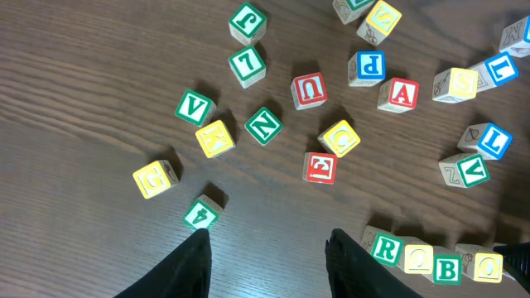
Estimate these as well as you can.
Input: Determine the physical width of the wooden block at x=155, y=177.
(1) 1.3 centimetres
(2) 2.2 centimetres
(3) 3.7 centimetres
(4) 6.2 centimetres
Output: (3)
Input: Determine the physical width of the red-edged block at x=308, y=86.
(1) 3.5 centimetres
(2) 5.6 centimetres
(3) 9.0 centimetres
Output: (1)
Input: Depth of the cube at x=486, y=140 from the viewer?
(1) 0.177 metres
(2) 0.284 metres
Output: (2)
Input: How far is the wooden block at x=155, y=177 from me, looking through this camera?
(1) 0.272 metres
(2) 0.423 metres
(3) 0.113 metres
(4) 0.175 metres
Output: (1)
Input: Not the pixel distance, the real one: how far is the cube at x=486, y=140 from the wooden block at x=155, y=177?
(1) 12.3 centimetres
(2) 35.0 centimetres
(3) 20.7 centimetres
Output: (2)
